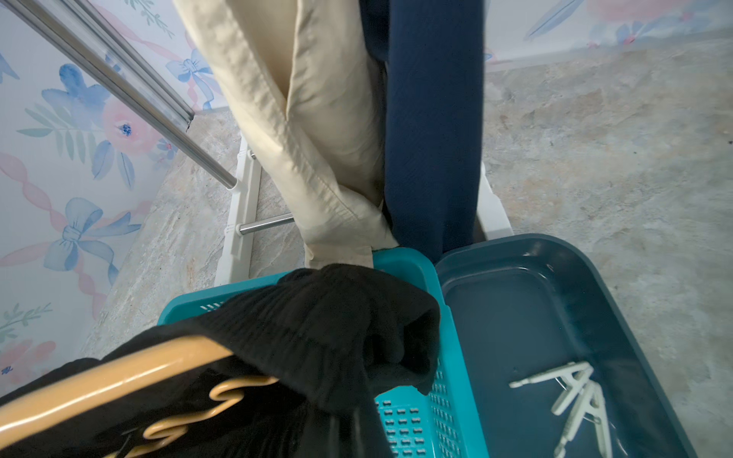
1. Between point column 481, row 135 and the dark blue tray seen at column 515, row 317, which is further from where the shot was taken?
dark blue tray seen at column 515, row 317
2. How much distance lies between point column 270, row 237 and the dark blue tray seen at column 515, row 317, point to point in centimetres?
39.0
3. How long would a straight line from point column 287, row 241 to point column 481, row 135 be in centimetres?
37.7
4. Which is the more faraway one, point column 457, row 292 or point column 270, row 237?
point column 270, row 237
5. Out of point column 564, row 438 and point column 335, row 191, which is closer in?
point column 335, row 191
6. Depth of point column 287, row 241 from the viewer in centimetres?
45.3
7. If you stretched a string from point column 457, row 292 straight to point column 59, row 36, how long would it be in centimetres?
49.8
